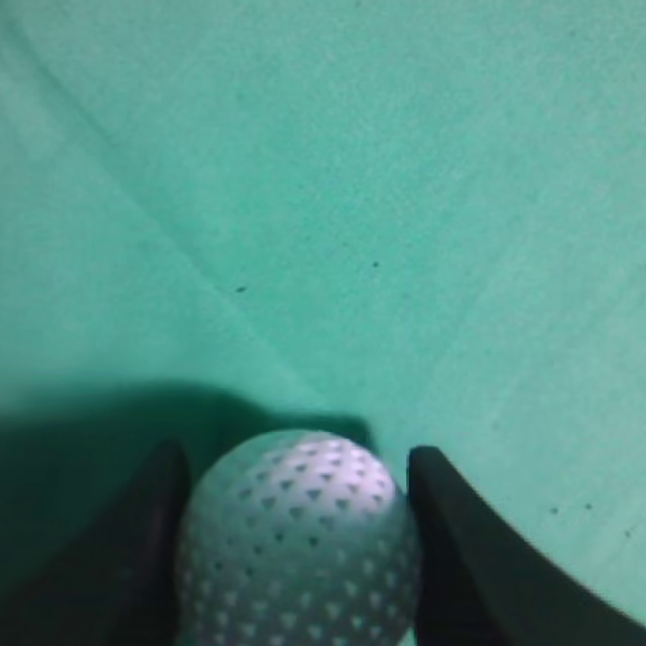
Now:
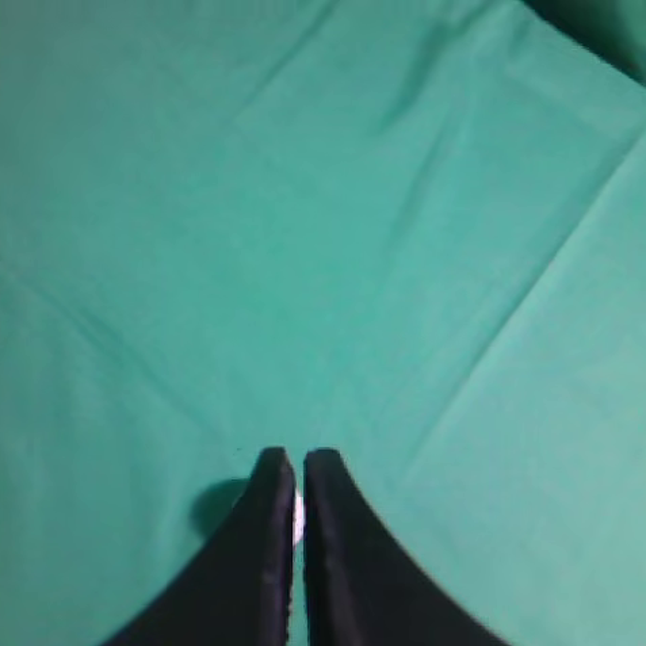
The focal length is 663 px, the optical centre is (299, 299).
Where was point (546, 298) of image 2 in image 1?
out of view
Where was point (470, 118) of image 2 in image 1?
out of view
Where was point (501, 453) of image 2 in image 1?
out of view
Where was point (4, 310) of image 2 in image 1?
out of view
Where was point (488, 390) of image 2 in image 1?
out of view
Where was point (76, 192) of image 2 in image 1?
out of view
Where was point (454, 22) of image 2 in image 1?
out of view
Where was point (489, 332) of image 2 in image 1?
out of view
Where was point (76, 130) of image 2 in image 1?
out of view
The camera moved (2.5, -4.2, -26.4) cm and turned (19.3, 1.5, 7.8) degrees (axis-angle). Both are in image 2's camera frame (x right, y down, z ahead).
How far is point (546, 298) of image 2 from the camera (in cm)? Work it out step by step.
In image 1: out of view, so can't triangulate
Estimated depth: about 42.5 cm
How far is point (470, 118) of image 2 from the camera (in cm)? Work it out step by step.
In image 1: out of view, so can't triangulate
Estimated depth: about 46.3 cm
